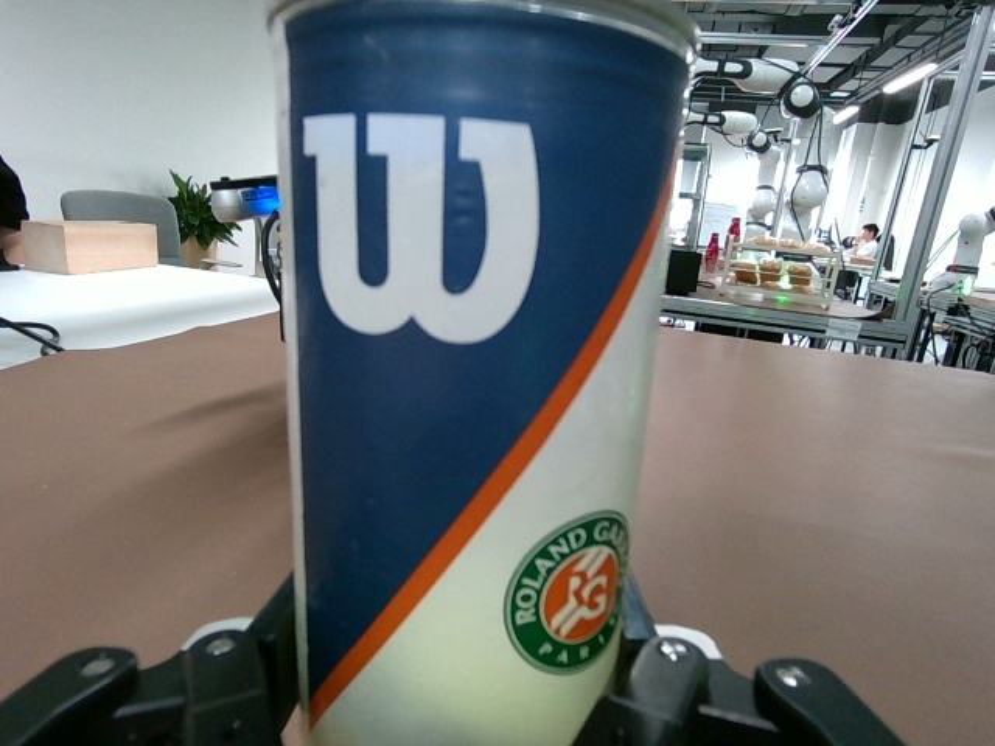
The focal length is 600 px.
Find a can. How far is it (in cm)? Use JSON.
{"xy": [478, 146], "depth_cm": 7.1}
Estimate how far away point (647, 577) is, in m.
0.327
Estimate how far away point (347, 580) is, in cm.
9.2
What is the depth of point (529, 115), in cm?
7.1
